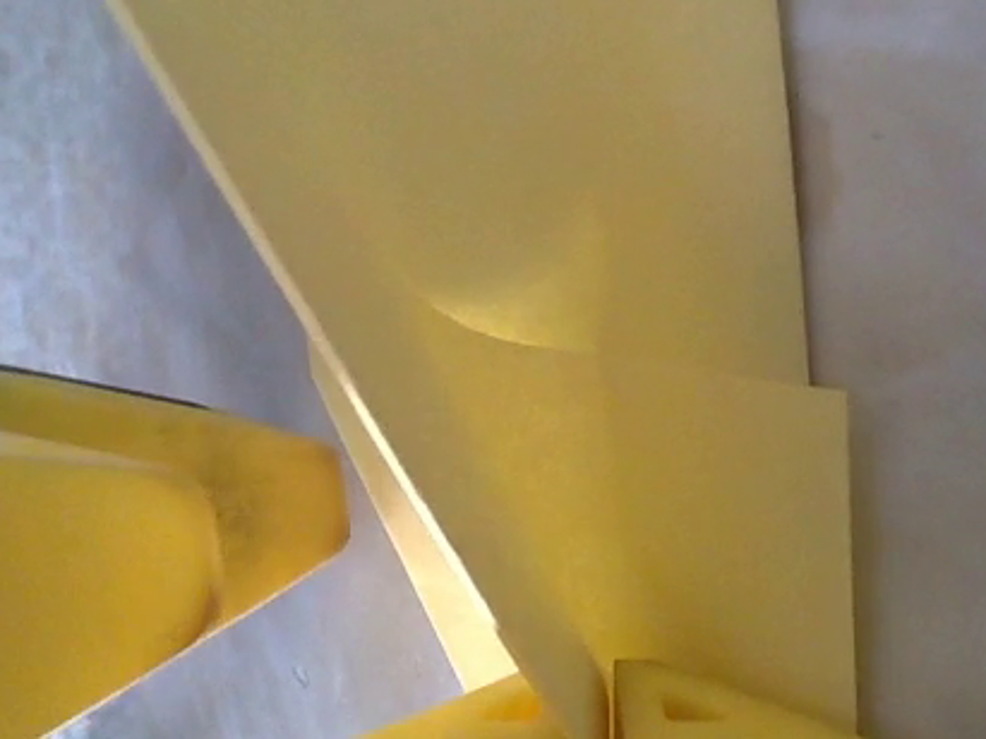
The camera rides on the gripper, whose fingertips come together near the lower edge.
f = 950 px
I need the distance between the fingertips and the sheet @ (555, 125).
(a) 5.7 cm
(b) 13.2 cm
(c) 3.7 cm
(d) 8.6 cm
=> a
